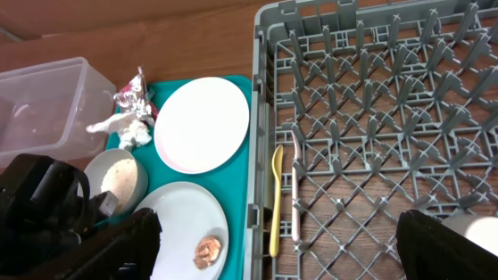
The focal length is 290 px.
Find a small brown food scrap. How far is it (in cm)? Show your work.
Pixel: (207, 250)
Endpoints: (197, 246), (216, 259)
Size in pixels = √((216 − 197)² + (259 − 246)²) = 23 px
True size ≈ 3.6 cm
Distance from the camera = focal length × true size ÷ size in pixels = 290 × 3.6 ÷ 23 = 45.4 cm
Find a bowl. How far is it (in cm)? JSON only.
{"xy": [112, 155], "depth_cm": 52.5}
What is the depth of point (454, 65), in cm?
45.8
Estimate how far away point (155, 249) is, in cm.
9.4
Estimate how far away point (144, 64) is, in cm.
64.9
